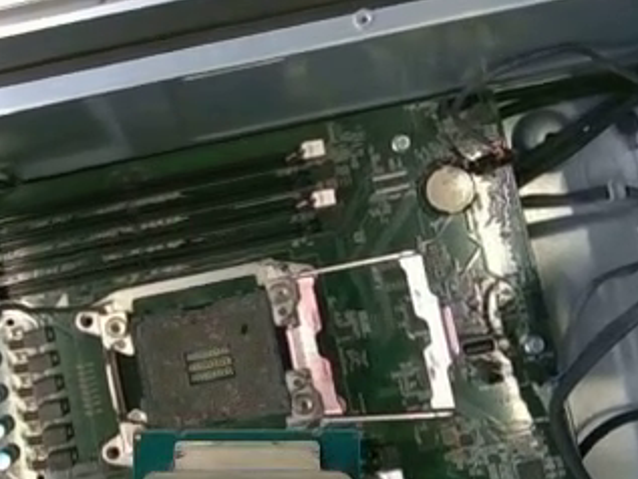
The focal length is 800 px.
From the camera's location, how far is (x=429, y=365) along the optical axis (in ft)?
1.101

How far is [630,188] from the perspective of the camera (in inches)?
14.56

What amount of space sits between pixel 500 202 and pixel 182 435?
22.6 cm

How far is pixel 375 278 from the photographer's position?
34.3 centimetres

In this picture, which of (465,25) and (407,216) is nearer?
(465,25)

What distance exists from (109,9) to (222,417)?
190mm

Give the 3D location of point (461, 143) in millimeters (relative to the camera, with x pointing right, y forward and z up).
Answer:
(60, 351, 41)

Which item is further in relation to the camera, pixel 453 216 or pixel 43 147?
pixel 453 216

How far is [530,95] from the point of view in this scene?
1.213ft

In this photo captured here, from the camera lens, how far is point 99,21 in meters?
0.186

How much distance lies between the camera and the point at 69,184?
327 mm

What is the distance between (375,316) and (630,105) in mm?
143

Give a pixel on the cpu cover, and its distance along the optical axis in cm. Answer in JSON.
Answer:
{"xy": [375, 333], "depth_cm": 34.2}

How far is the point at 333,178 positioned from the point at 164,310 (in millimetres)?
90

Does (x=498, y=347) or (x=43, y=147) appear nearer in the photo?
(x=43, y=147)

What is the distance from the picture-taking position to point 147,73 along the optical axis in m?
0.189

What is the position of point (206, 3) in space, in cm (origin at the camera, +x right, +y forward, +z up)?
(-2.7, 19.0, 5.7)

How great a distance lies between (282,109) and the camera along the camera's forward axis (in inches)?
12.08
